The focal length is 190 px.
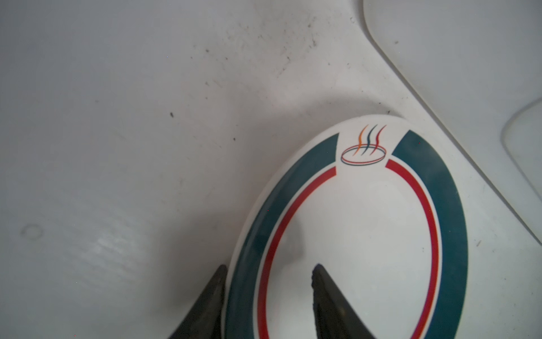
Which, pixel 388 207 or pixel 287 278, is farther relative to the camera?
pixel 388 207

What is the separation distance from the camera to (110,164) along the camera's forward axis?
75 mm

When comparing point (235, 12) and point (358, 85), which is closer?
point (235, 12)

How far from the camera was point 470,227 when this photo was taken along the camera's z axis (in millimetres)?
169

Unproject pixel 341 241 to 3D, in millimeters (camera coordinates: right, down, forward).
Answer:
(44, 43, 115)

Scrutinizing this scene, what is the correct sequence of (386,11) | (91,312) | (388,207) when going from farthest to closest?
(388,207) → (386,11) → (91,312)

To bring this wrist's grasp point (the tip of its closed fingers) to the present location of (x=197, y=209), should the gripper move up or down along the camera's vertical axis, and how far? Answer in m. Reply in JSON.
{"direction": "up", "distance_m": 0.032}

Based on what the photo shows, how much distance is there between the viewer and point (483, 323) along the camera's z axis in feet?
0.596

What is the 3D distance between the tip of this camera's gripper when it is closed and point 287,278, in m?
0.014

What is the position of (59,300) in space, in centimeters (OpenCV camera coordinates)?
(-7.8, 4.7, 7.1)

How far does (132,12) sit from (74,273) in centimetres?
9.8

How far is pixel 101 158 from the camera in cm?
7.4

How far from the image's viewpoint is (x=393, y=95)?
131 mm

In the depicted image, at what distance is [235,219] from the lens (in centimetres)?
9.5

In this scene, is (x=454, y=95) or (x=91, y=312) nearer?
(x=91, y=312)

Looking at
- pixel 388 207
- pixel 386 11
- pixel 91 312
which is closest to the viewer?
pixel 91 312

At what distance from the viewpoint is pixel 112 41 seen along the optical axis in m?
0.073

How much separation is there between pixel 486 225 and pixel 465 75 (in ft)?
0.523

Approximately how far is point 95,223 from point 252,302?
74 millimetres

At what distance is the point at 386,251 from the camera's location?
12.8 cm

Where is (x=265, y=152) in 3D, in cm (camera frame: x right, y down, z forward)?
(-0.2, -0.7, 10.0)

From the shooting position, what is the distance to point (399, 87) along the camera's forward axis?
0.436ft

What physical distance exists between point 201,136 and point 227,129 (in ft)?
0.042

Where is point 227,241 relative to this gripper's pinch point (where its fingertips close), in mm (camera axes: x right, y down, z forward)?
(-20, -16, 0)

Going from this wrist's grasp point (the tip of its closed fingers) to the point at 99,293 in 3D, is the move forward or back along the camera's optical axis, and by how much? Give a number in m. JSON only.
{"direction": "back", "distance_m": 0.019}

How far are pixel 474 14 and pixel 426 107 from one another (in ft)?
0.238

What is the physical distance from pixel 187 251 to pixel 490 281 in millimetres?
279
